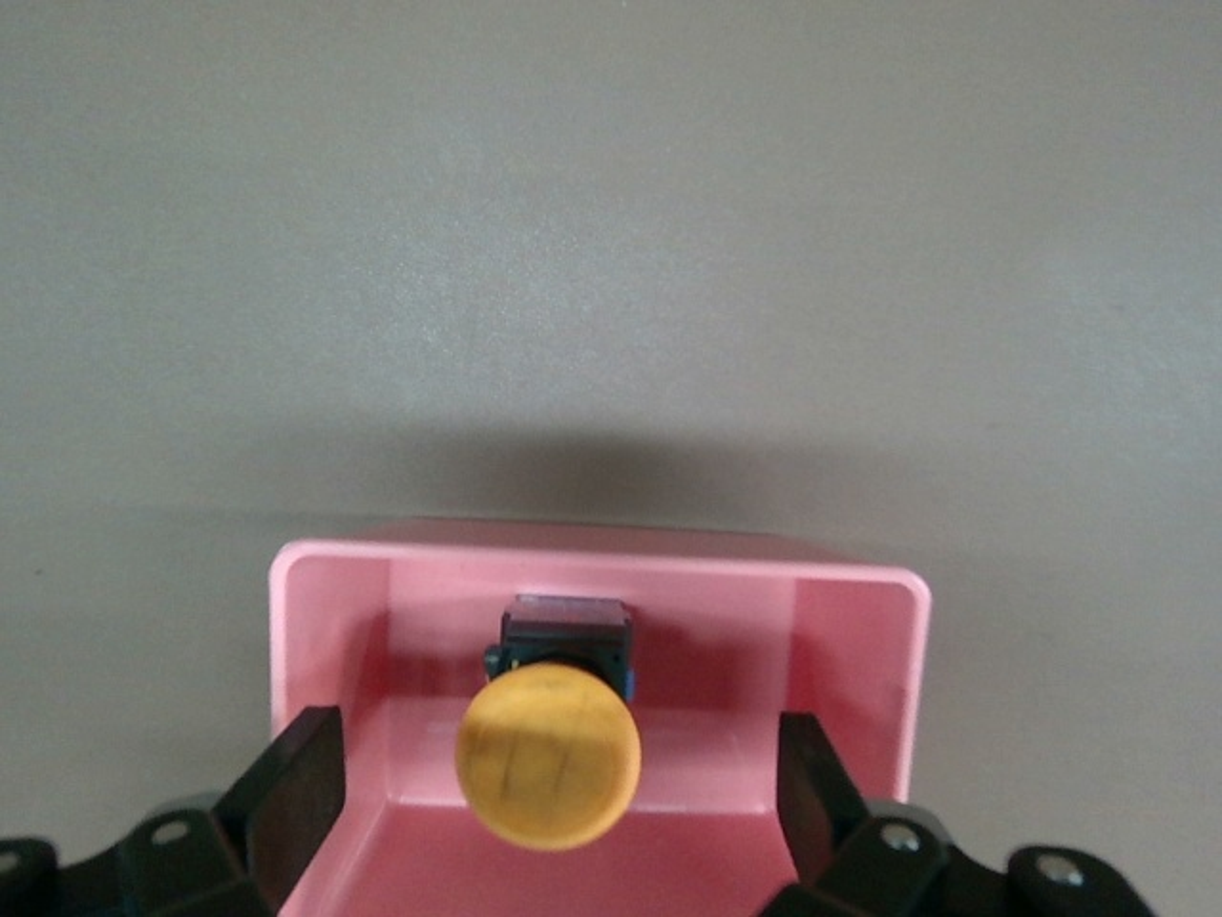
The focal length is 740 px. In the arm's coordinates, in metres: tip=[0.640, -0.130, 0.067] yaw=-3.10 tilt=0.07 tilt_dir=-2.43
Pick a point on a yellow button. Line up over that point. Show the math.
Yellow button: pixel (548, 740)
Where the gripper would land: (567, 730)
Error right in the picture ~ -0.004 m
Error up in the picture ~ 0.005 m
Picture right, in the arm's axes = (cos(yaw), sin(yaw)) = (cos(-3.10), sin(-3.10)) = (-0.999, -0.042)
Picture up, in the arm's axes = (-sin(yaw), cos(yaw)) = (0.042, -0.999)
Move = error right * picture right + error up * picture up = -0.004 * (-0.999, -0.042) + 0.005 * (0.042, -0.999) = (0.004, -0.005) m
Goal = tip + move = (0.640, -0.130) + (0.004, -0.005) = (0.644, -0.135) m
Distance to move = sqrt(0.004**2 + (-0.005)**2) = 0.006 m
Lined up already (within 0.02 m)? 0.006 < 0.02, so yes
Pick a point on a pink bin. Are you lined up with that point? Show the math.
Pink bin: pixel (757, 625)
Where the gripper would land: (567, 730)
Error right in the picture ~ 0.060 m
Error up in the picture ~ 0.003 m
Picture right, in the arm's axes = (cos(yaw), sin(yaw)) = (cos(-3.10), sin(-3.10)) = (-0.999, -0.042)
Picture up, in the arm's axes = (-sin(yaw), cos(yaw)) = (0.042, -0.999)
Move = error right * picture right + error up * picture up = 0.060 * (-0.999, -0.042) + 0.003 * (0.042, -0.999) = (-0.060, -0.006) m
Goal = tip + move = (0.640, -0.130) + (-0.060, -0.006) = (0.580, -0.136) m
Distance to move = sqrt((-0.060)**2 + (-0.006)**2) = 0.060 m
Lined up (within 0.02 m)? 0.060 >= 0.02, so no
